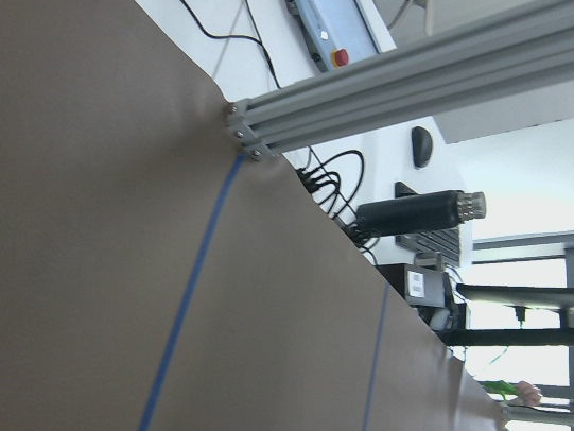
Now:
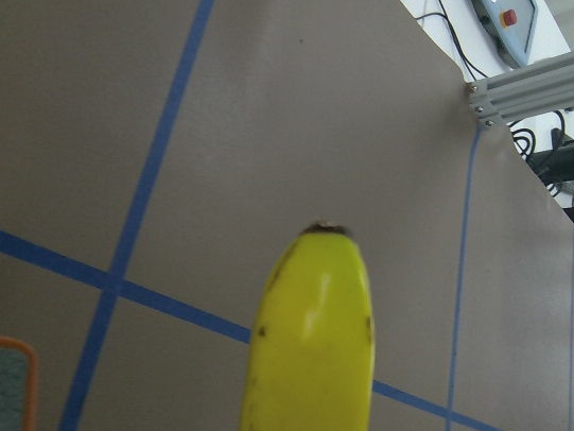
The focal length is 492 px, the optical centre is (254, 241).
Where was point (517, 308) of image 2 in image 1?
[283, 377]
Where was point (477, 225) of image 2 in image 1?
[224, 273]
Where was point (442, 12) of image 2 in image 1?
[257, 37]
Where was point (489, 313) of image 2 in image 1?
[230, 385]
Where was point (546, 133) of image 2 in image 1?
[387, 185]
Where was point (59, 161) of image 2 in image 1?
out of view
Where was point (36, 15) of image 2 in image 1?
out of view
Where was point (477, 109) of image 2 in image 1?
[237, 135]
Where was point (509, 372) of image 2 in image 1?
out of view
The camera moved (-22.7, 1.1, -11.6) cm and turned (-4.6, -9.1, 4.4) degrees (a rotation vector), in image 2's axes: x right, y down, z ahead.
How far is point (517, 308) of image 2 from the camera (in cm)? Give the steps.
Same point in image 1: (283, 377)
Lens distortion: small
Corrected for the turn = (283, 377) rotated by (4.6, 9.1, -4.4) degrees = (371, 332)
Shift in x = 371 − 517 = -146 px
Pixels from centre = 371 − 254 = 117 px
Depth = (focal length × move right − pixels from centre × move ahead) ÷ shift = (492 × (-22.7) − 117 × (-11.6)) ÷ (-146) = (-11168.4 − (-1357.2)) ÷ (-146) = -9811.2 ÷ (-146) = 67.2 cm
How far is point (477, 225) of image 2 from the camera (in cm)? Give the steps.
Same point in image 1: (224, 273)
Lens distortion: small
Corrected for the turn = (224, 273) rotated by (4.6, 9.1, -4.4) degrees = (303, 233)
Shift in x = 303 − 477 = -174 px
Pixels from centre = 303 − 254 = 49 px
Depth = (focal length × move right − pixels from centre × move ahead) ÷ shift = (492 × (-22.7) − 49 × (-11.6)) ÷ (-174) = (-11168.4 − (-568.4)) ÷ (-174) = -10600 ÷ (-174) = 60.9 cm
